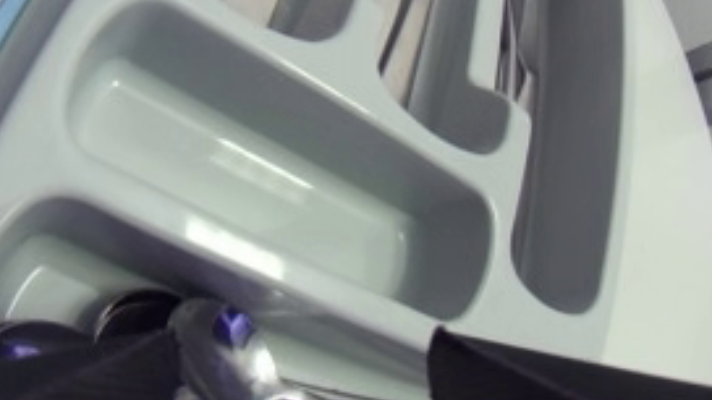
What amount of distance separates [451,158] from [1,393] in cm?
13.9

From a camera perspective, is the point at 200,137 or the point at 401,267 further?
the point at 401,267

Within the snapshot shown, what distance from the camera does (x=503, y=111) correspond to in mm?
196

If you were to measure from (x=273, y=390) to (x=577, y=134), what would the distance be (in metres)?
0.171

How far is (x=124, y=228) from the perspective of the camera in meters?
0.122

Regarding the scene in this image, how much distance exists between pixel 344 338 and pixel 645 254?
0.234 m

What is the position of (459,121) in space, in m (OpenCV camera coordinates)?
(0.037, -0.028, 0.208)

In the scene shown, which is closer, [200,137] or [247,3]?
[200,137]

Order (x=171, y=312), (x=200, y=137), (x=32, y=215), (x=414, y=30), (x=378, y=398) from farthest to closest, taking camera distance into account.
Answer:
(x=414, y=30)
(x=378, y=398)
(x=200, y=137)
(x=171, y=312)
(x=32, y=215)

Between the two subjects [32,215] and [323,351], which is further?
[323,351]

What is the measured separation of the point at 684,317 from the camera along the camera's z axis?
1.109 feet

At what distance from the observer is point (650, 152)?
0.353 m

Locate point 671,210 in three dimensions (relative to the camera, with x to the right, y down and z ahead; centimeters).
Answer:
(20.9, 0.8, 35.5)

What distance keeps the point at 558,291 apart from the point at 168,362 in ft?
0.516

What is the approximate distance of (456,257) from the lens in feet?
0.604

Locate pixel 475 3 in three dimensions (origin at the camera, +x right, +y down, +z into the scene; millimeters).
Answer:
(51, -82, 239)

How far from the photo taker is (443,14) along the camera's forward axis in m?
0.245

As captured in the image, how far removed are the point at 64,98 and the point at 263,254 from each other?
5.8 centimetres

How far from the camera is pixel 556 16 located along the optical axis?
0.952 feet

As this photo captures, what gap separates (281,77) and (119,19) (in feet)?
0.142

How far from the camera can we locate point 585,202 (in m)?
0.230

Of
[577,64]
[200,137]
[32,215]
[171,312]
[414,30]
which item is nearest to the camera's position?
[32,215]

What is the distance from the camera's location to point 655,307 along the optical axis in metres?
0.316
